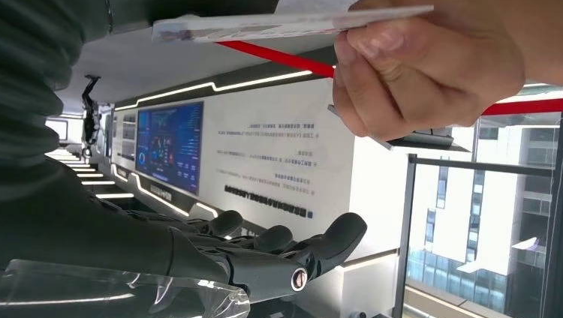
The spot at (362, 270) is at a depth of 10.9 ft.
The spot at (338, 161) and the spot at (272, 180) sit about 3.1 ft from each other.
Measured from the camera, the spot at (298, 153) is 11.9 ft away.
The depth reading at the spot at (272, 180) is 12.7 ft.
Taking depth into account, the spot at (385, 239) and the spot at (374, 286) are 1.7 ft apart.
